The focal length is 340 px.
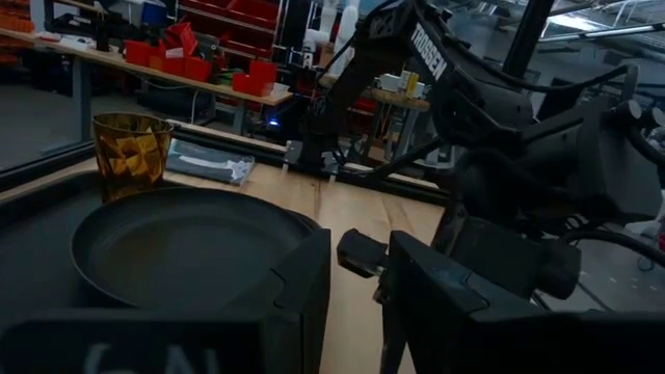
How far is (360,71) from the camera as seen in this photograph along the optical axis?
1.788ft

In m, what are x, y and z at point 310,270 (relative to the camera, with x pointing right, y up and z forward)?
(-0.005, -0.018, 0.074)

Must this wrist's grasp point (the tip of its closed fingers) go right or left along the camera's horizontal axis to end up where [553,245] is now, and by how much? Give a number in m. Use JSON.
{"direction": "right", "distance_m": 0.118}

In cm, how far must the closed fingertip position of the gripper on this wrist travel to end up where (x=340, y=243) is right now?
12.6

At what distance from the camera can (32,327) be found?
33mm

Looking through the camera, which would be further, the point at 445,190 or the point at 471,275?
the point at 445,190

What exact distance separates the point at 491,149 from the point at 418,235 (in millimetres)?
407

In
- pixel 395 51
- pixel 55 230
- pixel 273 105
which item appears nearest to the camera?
pixel 55 230

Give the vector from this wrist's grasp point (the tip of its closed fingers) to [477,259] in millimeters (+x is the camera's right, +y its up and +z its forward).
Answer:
(68, -19, 74)

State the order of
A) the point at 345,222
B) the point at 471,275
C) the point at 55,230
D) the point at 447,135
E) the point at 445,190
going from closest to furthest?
the point at 471,275, the point at 447,135, the point at 55,230, the point at 345,222, the point at 445,190

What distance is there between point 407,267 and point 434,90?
250 mm

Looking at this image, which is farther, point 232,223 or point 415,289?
point 232,223

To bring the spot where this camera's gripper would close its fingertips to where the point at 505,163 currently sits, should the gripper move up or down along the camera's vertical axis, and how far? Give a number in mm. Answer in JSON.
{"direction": "up", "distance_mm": 37}

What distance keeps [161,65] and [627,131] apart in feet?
9.791

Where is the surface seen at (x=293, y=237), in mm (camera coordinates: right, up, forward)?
(-56, -64, 456)

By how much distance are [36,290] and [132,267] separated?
0.073 metres

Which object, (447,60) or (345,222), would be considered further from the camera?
(345,222)

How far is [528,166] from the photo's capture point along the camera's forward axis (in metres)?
0.218

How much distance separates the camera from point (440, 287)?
68 millimetres

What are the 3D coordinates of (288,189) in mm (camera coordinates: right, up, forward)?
(-93, 1, 675)

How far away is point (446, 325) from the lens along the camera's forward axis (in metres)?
0.067

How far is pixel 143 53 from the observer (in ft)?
8.510

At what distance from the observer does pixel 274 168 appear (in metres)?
0.767

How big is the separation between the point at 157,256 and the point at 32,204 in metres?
0.184

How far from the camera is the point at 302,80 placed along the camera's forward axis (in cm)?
314.2

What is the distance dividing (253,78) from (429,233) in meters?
2.187

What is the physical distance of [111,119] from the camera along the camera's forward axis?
0.446 m
